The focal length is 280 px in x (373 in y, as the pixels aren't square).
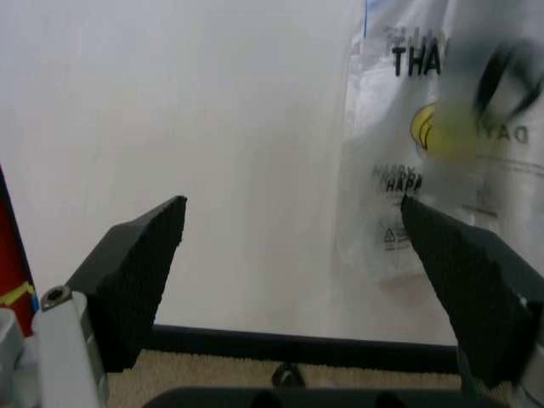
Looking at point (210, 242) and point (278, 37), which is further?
point (210, 242)

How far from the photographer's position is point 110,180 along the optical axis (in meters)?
0.491

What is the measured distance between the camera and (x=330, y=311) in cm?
53.5

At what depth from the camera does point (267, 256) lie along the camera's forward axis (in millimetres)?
511

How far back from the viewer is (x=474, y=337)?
8.3cm

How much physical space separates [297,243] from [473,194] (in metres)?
0.283

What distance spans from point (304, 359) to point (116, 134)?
0.475 m

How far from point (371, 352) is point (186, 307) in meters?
0.377

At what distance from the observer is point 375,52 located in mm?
385

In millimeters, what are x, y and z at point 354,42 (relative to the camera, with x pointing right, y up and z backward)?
(115, 172, -389)

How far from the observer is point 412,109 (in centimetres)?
40.2

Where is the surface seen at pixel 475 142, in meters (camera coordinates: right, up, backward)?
(0.300, 0.069, -0.406)

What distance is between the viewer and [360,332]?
1.788 feet

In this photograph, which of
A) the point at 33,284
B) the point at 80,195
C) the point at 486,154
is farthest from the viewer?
the point at 33,284

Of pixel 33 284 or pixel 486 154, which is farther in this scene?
pixel 33 284

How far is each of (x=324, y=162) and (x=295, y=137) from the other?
0.190 feet

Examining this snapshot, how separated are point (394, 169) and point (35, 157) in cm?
61.9

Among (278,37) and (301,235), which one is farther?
(301,235)

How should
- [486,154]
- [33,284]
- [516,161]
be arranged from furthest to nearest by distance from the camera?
1. [33,284]
2. [486,154]
3. [516,161]

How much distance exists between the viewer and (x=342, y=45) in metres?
0.410

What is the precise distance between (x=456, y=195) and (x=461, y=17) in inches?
7.51

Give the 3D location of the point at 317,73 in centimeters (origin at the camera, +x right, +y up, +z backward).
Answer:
(6.9, 15.1, -42.2)

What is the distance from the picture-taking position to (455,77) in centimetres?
38.9
